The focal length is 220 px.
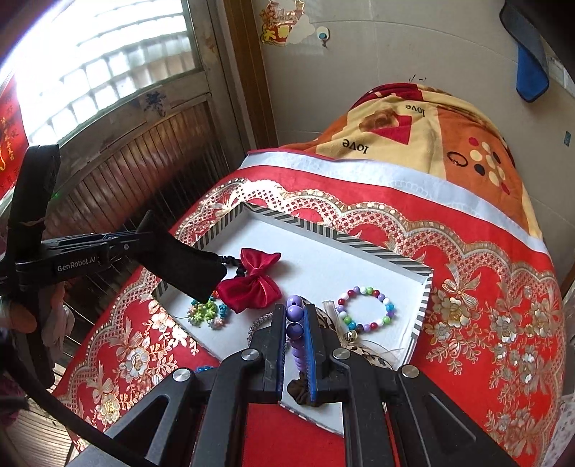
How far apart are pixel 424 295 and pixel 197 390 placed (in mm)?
267

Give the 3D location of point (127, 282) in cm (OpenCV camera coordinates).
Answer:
(-31.4, 5.4, 34.4)

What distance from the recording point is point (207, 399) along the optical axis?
0.064 metres

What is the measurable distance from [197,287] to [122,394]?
9.27 inches

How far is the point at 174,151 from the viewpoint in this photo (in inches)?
18.75

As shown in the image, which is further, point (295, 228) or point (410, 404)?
point (295, 228)

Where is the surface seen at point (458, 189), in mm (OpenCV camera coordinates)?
(286, -111, 283)

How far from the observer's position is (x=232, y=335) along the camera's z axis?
0.262m

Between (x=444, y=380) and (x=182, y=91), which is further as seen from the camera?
(x=182, y=91)

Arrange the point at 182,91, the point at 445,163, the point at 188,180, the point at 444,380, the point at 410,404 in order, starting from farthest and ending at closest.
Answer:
the point at 188,180 → the point at 182,91 → the point at 445,163 → the point at 444,380 → the point at 410,404

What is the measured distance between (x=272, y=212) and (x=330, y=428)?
315 millimetres

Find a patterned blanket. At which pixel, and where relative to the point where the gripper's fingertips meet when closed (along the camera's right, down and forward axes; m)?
(431, 129), offset (0.315, -0.314, 0.230)

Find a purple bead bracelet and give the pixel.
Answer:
(295, 316)

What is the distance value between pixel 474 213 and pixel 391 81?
0.433 meters

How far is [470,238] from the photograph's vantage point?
26.9 cm

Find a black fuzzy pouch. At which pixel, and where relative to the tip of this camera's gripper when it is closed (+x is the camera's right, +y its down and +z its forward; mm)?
(187, 266), offset (-98, -26, 66)

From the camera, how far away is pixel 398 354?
214 millimetres

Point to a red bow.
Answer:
(252, 284)

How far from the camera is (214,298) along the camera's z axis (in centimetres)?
29.6

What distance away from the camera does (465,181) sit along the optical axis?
0.289 metres

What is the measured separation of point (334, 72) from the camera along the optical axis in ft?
1.559

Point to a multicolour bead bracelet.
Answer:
(367, 309)
